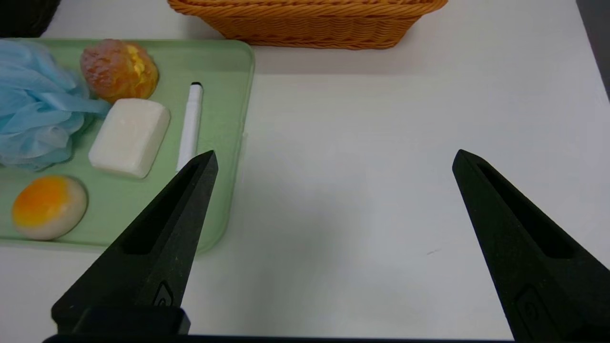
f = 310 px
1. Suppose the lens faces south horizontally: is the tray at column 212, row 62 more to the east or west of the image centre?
East.
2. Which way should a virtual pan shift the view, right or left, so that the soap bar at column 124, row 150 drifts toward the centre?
Left.
